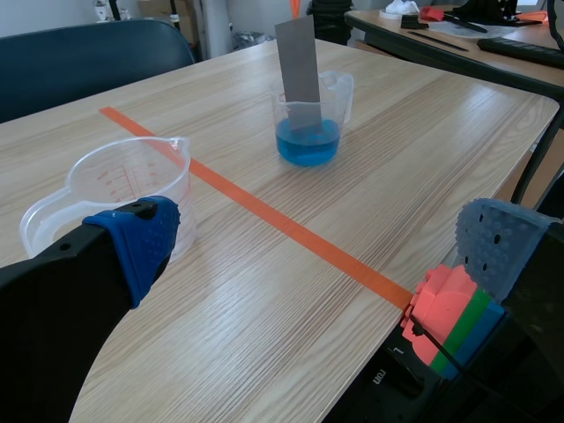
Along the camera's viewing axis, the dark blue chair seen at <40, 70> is 0.606 m out.
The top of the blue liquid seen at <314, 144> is 0.051 m above the table.
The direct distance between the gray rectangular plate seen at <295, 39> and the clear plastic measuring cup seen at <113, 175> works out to 0.224 m.
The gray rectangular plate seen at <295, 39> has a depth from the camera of 0.353 m.
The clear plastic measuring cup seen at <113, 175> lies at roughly 0.295 m from the camera.
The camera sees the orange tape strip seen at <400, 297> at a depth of 0.282 m.
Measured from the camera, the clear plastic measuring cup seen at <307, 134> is 0.389 m away.
